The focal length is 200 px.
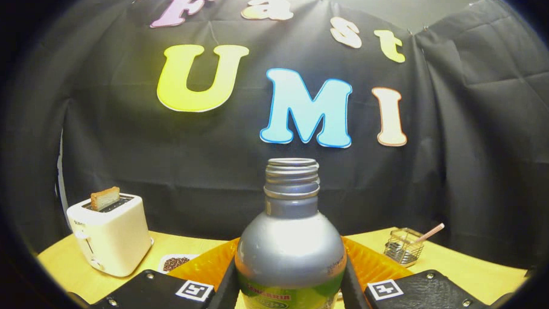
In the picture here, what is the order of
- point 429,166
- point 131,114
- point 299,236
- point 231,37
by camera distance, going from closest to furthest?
point 299,236, point 131,114, point 231,37, point 429,166

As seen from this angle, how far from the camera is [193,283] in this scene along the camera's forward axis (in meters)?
0.069

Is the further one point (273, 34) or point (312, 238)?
point (273, 34)

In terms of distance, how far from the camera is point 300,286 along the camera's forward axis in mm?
76

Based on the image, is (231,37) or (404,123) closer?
(231,37)

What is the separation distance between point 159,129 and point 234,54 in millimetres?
384

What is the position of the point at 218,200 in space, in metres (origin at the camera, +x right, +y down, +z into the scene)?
(-0.172, 0.157, 0.565)

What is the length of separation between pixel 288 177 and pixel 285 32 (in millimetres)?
806

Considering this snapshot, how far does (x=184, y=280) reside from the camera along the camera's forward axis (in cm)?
7.0

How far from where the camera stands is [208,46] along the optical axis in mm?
592

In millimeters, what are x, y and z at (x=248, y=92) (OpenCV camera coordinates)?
(-84, -226, 602)

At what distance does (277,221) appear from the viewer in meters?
0.098

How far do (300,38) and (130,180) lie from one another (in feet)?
2.799

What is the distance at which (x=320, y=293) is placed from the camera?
0.258 ft

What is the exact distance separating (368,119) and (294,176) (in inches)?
27.66

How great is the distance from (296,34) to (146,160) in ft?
2.501

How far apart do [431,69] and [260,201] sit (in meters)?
1.218

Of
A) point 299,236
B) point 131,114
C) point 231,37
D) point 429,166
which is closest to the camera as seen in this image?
point 299,236

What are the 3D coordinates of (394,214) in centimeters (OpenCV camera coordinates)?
(50.5, 29.1, 69.0)

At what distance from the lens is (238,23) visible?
24.63 inches

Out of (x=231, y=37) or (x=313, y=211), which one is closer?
(x=313, y=211)

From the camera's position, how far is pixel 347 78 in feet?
2.250

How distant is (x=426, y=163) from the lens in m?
0.732
